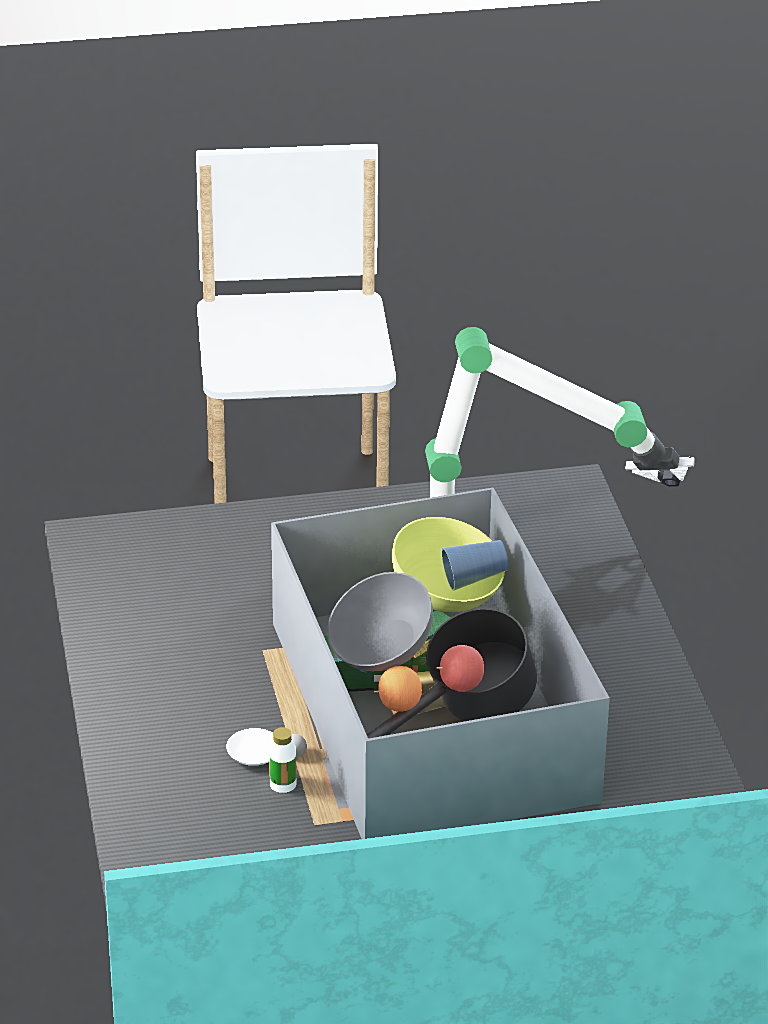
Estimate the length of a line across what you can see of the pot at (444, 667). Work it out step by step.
Actual span ≈ 14.6 cm
Endpoints: (438, 628), (453, 714)
Span in pixels = √((453 - 438)² + (714 - 628)²) = 87 px
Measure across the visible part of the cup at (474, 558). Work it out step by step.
Actual span ≈ 6.3 cm
Endpoints: (471, 544), (480, 580)
Span in pixels = √((480 - 471)² + (580 - 544)²) = 37 px
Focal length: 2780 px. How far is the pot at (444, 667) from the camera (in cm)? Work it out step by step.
Depth = focal length × actual span / span in pixels = 2780 × 14.6 / 87 = 466.5 cm
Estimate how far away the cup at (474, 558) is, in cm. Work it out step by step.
Depth = focal length × actual span / span in pixels = 2780 × 6.3 / 37 = 473.4 cm
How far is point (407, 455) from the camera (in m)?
6.91
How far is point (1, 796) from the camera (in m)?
5.86
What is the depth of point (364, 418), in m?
6.85
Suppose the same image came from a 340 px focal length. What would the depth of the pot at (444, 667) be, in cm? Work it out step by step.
Depth = focal length × actual span / span in pixels = 340 × 14.6 / 87 = 57.1 cm
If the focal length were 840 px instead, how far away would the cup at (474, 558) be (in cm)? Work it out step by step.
Depth = focal length × actual span / span in pixels = 840 × 6.3 / 37 = 143.0 cm
